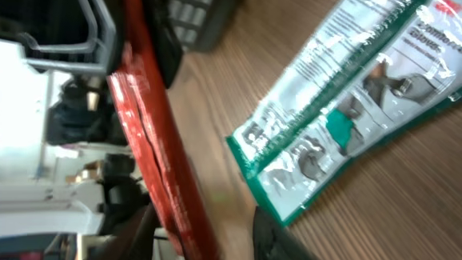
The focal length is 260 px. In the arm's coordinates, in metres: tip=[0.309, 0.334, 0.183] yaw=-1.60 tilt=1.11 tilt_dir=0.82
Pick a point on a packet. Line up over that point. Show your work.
Packet: at (368, 79)
Where the gripper would land: (411, 198)
Offset right in the image ≈ -0.013 m
Offset up in the image ≈ 0.098 m
Image right, in the arm's axes = (cos(yaw), sin(yaw)) = (cos(-1.60), sin(-1.60)) = (-0.029, -1.000)
Image up, in the arm's axes = (-sin(yaw), cos(yaw)) = (1.000, -0.029)
Move = offset right × image right + offset up × image up = -0.013 × (-0.029, -1.000) + 0.098 × (1.000, -0.029) = (0.098, 0.010) m
Goal = tip + move = (0.309, 0.334) + (0.098, 0.010) = (0.407, 0.344) m
Length of the move = √(0.098² + 0.010²) = 0.099 m
Lined up already (within 0.02 m)? 0.099 ≥ 0.02, so no
